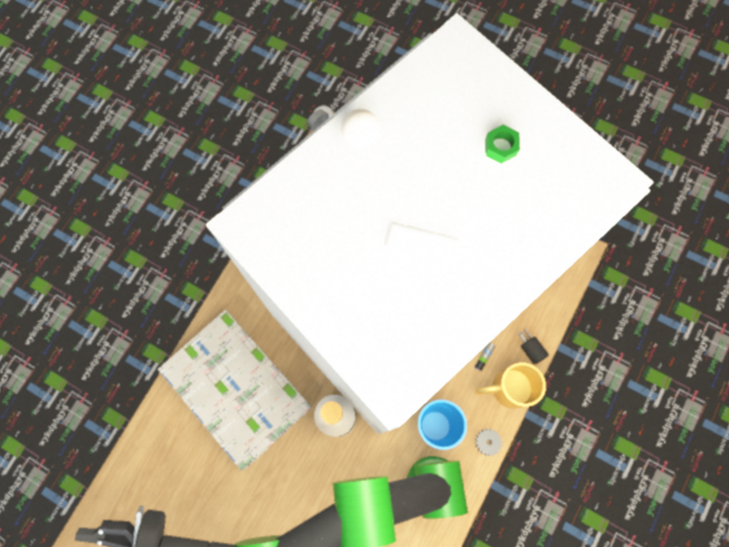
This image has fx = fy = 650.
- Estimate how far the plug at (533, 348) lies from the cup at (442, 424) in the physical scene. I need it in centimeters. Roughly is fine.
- 20 cm
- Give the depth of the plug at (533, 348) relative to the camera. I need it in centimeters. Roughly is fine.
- 109 cm
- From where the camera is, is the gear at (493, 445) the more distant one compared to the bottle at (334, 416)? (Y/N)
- Y
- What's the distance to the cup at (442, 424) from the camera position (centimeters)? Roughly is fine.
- 109 cm
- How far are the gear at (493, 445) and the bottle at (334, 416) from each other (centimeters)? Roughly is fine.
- 33 cm
